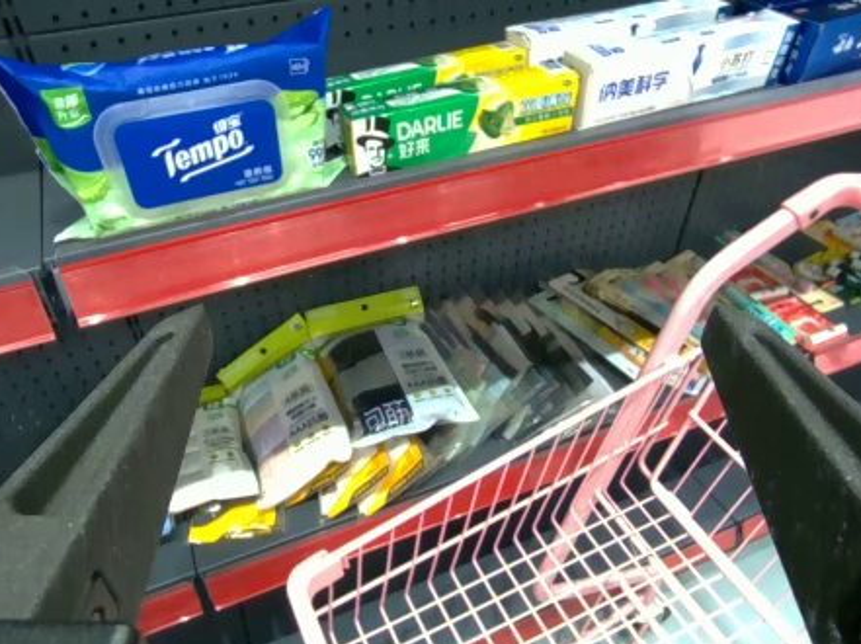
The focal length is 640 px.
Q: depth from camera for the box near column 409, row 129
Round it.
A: The camera is 47 cm from the box near column 409, row 129.
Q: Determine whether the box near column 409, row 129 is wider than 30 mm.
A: Yes.
